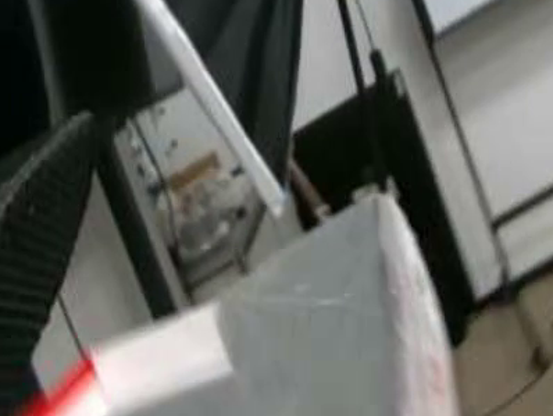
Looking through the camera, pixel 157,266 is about 1.40 m away.
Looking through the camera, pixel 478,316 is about 2.84 m away.
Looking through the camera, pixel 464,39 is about 2.66 m away.
